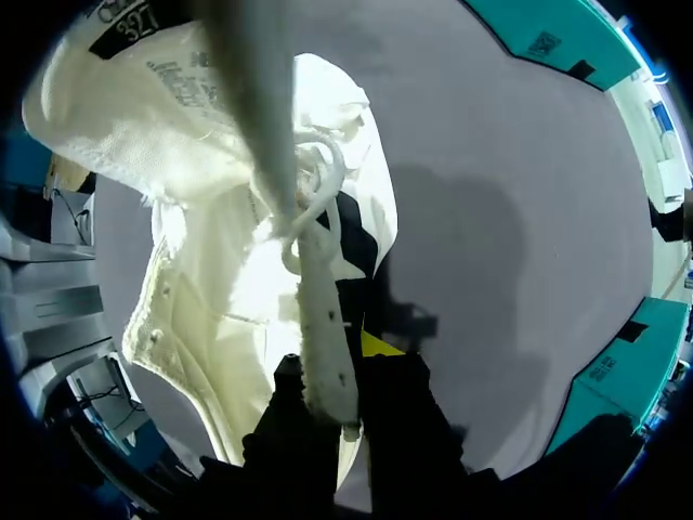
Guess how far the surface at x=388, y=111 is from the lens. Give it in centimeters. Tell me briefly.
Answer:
Roughly 15.5 centimetres.
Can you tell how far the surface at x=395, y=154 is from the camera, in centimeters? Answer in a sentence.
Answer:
That's 15.5 centimetres.
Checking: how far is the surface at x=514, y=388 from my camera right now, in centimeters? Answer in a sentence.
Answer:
Its depth is about 15.1 centimetres.
